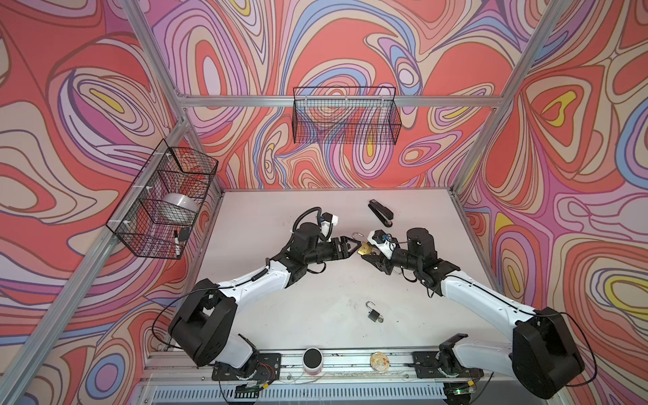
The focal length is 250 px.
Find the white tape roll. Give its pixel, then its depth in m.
(181, 208), 0.708 m
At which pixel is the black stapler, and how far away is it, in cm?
(386, 215), 108.4 cm
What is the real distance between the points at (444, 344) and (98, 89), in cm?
110.9
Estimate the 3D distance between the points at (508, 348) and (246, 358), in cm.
59.5
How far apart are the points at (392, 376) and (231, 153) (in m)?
1.053
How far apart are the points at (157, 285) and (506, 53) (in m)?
1.402
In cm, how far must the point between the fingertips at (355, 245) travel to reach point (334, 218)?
11.2
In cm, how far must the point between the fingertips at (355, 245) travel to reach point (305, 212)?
24.7
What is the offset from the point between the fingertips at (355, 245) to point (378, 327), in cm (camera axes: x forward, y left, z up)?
2.1, -8.0, -27.5
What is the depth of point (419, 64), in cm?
87.1
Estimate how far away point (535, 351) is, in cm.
41.0
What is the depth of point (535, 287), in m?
0.794
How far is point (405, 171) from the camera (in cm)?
121.1
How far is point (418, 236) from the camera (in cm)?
65.2
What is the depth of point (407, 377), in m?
0.729
